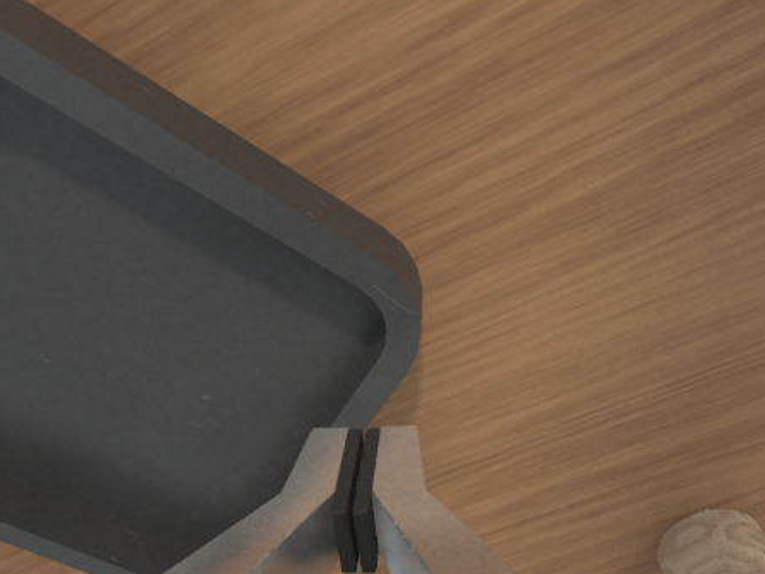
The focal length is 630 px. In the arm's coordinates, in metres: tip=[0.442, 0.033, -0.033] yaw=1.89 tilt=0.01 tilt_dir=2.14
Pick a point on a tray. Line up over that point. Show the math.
Tray: at (81, 289)
Where the gripper would land: (380, 372)
Error right in the picture ≈ -0.068 m
Error up in the picture ≈ 0.015 m
Picture right, in the arm's axes = (cos(yaw), sin(yaw)) = (cos(1.89), sin(1.89)) = (-0.314, 0.949)
Picture up, in the arm's axes = (-sin(yaw), cos(yaw)) = (-0.949, -0.314)
Move = error right · picture right + error up · picture up = -0.068 · (-0.314, 0.949) + 0.015 · (-0.949, -0.314) = (0.007, -0.069) m
New position = tip + move = (0.442, 0.033) + (0.007, -0.069) = (0.449, -0.036) m
Length of the move = √(0.007² + (-0.069)²) = 0.069 m
Lined up before the move (within 0.02 m)? 0.069 ≥ 0.02, so no
